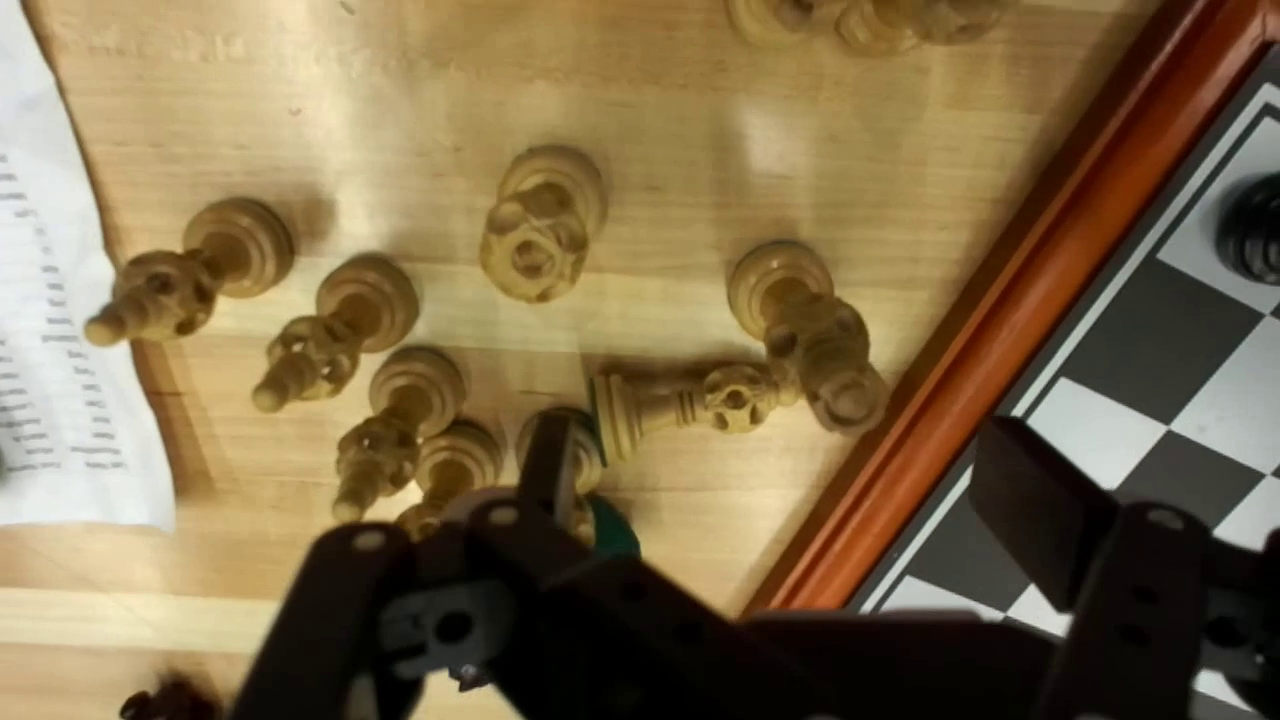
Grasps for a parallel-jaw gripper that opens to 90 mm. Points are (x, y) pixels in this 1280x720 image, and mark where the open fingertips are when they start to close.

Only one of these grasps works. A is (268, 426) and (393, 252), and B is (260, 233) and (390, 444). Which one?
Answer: A

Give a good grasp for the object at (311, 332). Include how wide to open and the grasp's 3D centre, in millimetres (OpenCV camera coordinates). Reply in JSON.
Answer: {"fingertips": [[256, 307], [391, 382]], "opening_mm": 37, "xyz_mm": [-80, -4, 187]}

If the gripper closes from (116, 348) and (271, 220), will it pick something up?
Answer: Yes

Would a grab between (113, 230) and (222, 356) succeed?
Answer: Yes

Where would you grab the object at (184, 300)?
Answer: [[105, 298], [264, 280]]

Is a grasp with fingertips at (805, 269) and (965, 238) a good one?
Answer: No

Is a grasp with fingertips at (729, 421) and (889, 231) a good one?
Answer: Yes

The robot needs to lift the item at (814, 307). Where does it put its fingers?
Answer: [[725, 377], [897, 281]]

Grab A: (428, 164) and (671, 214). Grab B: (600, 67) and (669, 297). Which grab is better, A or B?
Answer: A

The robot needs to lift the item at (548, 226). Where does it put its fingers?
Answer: [[463, 177], [627, 267]]

